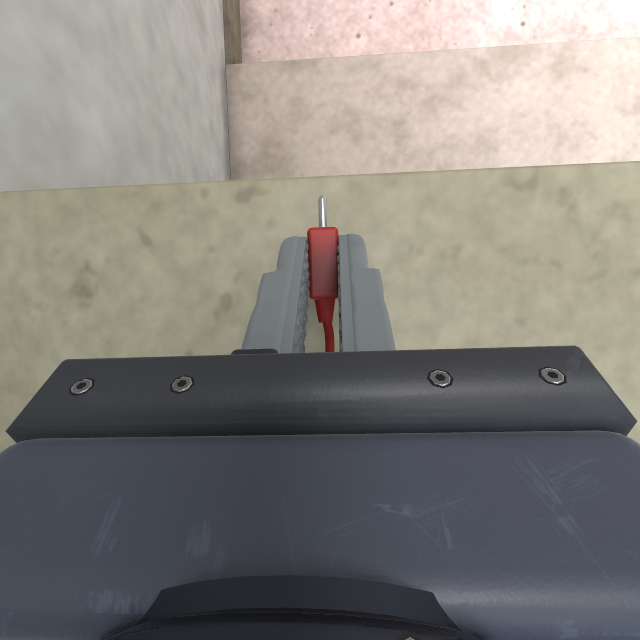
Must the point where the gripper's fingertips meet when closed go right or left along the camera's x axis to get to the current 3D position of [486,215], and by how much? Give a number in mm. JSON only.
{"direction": "right", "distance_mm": 90}

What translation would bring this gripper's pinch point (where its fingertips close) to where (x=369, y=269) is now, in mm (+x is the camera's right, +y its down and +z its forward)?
(16, 10, -32)

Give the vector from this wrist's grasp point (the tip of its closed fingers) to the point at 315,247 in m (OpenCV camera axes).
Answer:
(-0.003, -0.002, -0.008)

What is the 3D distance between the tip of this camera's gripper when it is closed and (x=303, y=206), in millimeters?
62

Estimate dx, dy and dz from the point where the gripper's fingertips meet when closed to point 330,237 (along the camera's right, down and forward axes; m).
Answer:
(0.003, -0.006, -0.008)

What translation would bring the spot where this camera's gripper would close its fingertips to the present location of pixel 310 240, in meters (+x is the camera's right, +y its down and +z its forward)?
(-0.006, -0.005, -0.008)

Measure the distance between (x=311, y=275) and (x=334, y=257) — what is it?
12 millimetres

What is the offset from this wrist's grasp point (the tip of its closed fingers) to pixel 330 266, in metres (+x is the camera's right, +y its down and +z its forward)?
(0.003, 0.005, -0.007)

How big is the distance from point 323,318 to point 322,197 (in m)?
0.051

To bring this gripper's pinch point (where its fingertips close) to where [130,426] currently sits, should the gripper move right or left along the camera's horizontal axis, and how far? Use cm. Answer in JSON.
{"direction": "left", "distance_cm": 3.6}

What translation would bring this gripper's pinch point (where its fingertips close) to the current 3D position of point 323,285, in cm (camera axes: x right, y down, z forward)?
(0.0, 1.3, -0.7)

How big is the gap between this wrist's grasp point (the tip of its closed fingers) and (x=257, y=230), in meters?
0.068

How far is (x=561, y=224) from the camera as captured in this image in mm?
203

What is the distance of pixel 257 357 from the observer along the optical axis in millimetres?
79

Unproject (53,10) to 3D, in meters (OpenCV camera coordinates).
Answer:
(-0.249, -0.290, 0.349)

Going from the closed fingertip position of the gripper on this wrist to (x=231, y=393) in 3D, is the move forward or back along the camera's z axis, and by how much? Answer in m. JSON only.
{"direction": "back", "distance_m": 0.090}

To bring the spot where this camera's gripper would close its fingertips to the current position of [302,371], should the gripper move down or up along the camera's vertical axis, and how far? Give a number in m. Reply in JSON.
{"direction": "down", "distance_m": 0.038}

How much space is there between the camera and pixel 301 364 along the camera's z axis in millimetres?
77

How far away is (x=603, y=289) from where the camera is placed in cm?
20.5
